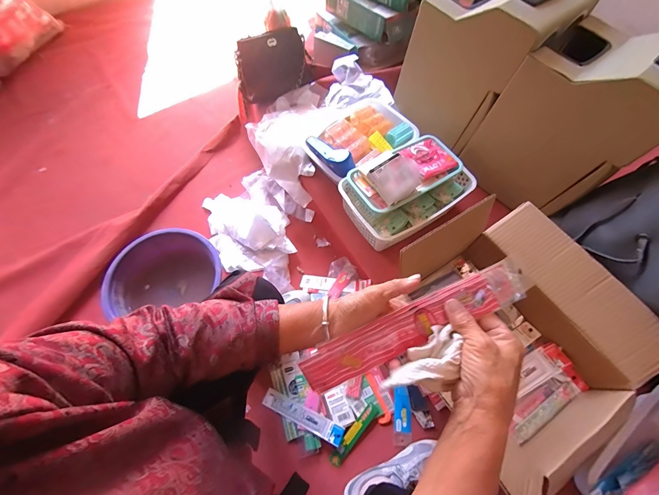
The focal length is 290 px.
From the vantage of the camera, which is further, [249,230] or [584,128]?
[249,230]

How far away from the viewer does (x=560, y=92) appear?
55.7 centimetres

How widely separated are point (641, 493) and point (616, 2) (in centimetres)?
168.1

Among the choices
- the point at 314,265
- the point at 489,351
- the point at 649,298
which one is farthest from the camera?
the point at 314,265

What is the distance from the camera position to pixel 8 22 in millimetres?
1099

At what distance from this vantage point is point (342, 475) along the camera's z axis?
655 mm

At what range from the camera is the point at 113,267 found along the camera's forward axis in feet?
2.51

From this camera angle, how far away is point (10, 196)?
107.6 centimetres

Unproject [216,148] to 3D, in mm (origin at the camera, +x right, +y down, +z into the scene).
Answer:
(-432, -378, 1103)

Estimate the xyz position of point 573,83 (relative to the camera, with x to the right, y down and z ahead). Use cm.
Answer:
(45.0, -30.1, 53.1)

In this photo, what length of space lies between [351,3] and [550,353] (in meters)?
1.21

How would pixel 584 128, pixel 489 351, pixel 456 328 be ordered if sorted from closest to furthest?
pixel 489 351 < pixel 456 328 < pixel 584 128

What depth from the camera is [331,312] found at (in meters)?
0.33

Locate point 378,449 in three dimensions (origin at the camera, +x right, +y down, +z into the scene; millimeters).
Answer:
(116, 476, 679)

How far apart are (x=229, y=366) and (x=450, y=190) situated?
65.2 centimetres

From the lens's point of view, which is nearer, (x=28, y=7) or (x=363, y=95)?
(x=363, y=95)

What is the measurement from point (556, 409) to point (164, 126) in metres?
1.52

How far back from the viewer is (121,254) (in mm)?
777

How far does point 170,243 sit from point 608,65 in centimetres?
102.9

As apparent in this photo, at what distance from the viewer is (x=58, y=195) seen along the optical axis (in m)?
1.10

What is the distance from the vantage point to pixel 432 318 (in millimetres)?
319

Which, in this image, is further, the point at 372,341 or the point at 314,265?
the point at 314,265

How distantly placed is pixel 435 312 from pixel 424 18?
0.72 meters
